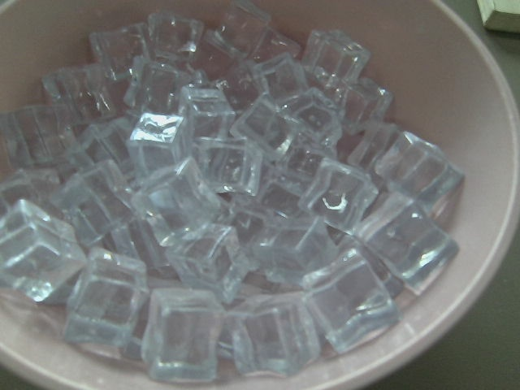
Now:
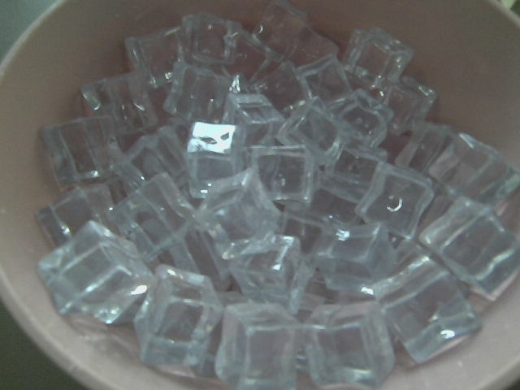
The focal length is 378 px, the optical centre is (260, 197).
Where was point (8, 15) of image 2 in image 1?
out of view
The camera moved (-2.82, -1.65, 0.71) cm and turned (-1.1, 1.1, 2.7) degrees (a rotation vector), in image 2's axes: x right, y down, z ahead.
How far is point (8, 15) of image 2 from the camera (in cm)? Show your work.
Match in image 1: out of view, so can't triangulate
Estimated depth ≈ 29.0 cm
